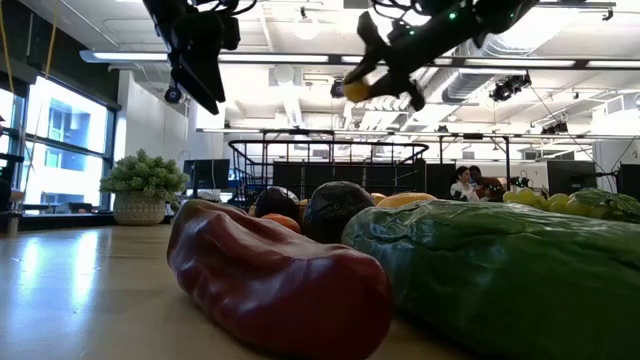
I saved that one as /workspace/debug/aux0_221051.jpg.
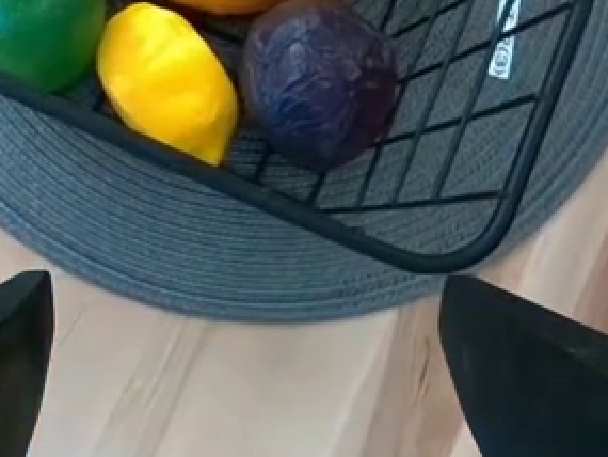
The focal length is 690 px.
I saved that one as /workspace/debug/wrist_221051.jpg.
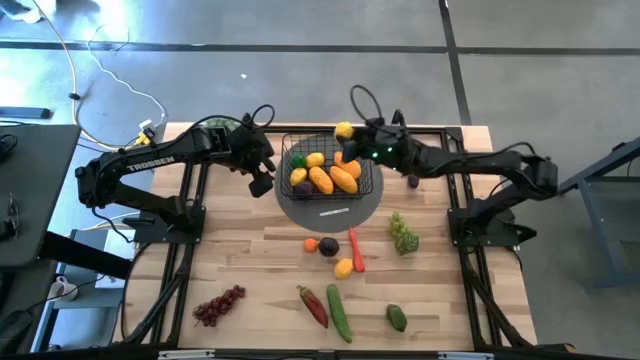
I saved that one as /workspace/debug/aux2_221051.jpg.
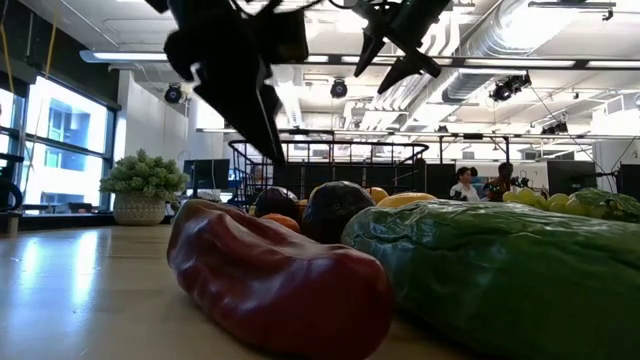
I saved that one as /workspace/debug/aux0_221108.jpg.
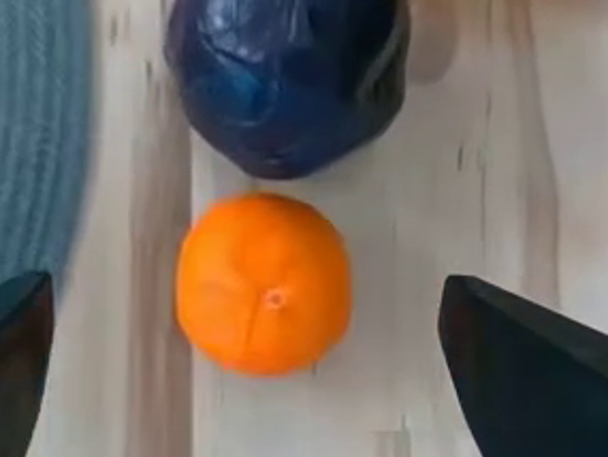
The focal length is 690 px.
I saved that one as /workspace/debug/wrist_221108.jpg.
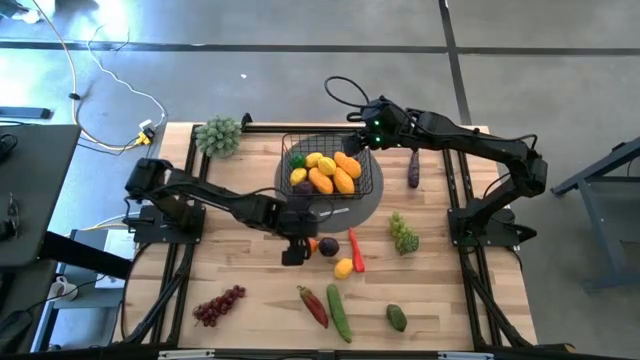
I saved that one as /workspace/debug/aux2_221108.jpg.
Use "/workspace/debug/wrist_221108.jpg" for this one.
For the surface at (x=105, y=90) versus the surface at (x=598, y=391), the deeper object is the surface at (x=105, y=90).
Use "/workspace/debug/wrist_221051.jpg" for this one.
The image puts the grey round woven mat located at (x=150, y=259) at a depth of 29 cm.
